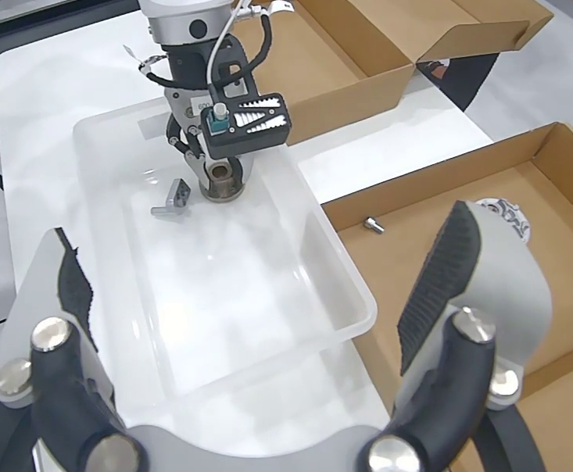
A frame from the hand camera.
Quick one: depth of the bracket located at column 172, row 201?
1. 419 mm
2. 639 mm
1. 419 mm
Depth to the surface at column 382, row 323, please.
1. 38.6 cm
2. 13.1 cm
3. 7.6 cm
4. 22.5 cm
1. 38.6 cm
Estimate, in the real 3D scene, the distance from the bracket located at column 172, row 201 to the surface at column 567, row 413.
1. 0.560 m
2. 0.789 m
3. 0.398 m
3. 0.398 m
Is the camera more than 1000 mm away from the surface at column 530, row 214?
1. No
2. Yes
1. No
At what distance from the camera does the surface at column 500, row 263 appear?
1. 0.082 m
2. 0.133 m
1. 0.082 m
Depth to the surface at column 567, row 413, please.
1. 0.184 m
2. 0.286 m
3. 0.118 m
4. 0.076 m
2. 0.286 m
